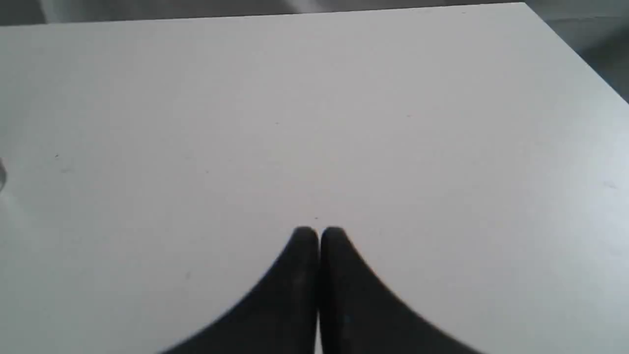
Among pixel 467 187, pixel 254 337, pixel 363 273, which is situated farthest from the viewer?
pixel 467 187

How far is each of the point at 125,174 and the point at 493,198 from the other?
30.8cm

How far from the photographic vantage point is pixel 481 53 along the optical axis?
53.7 centimetres

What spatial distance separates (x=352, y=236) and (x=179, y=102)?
0.25 m

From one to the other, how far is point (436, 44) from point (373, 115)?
0.582ft

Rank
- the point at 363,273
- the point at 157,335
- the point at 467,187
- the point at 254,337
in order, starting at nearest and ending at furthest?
the point at 254,337, the point at 363,273, the point at 157,335, the point at 467,187

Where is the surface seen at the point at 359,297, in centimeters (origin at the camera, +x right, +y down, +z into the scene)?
(0.8, 2.4, 8.0)

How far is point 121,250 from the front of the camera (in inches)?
12.51

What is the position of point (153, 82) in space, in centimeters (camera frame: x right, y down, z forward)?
(-18.3, -9.5, 50.1)

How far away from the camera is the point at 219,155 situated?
0.40 m

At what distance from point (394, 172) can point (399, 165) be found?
0.01m

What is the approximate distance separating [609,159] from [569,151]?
0.106 feet

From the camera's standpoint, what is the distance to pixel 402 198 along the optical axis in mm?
352

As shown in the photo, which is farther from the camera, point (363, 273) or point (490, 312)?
point (490, 312)

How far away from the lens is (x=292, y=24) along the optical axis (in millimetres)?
609

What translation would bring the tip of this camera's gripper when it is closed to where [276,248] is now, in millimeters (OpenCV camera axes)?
(-30, 32, 195)

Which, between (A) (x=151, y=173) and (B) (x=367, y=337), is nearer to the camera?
(B) (x=367, y=337)

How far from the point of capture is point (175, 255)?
313mm

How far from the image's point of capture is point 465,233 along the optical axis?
1.061 feet

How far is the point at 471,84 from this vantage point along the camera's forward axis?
1.585 feet

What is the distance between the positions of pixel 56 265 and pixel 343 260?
287 mm

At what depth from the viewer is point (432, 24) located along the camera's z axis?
597mm

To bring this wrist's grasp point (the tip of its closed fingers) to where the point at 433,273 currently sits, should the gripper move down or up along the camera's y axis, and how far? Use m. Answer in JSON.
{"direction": "down", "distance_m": 0.045}

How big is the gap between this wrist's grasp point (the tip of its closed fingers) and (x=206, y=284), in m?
0.20

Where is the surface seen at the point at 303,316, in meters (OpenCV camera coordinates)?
(-0.002, 0.025, 0.073)

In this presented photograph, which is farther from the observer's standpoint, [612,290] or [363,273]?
[612,290]

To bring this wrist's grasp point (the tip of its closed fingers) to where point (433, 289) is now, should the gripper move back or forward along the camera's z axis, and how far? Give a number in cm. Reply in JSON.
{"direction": "forward", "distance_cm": 16.7}
